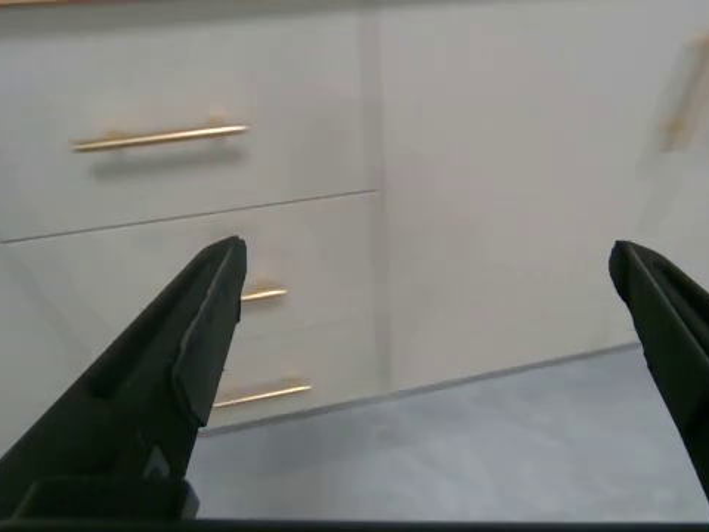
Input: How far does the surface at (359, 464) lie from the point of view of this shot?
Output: 925 mm from the camera.
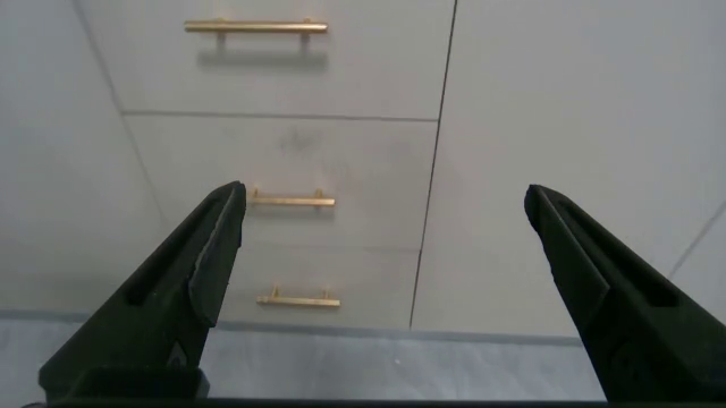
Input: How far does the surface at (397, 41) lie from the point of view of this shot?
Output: 405 mm from the camera.
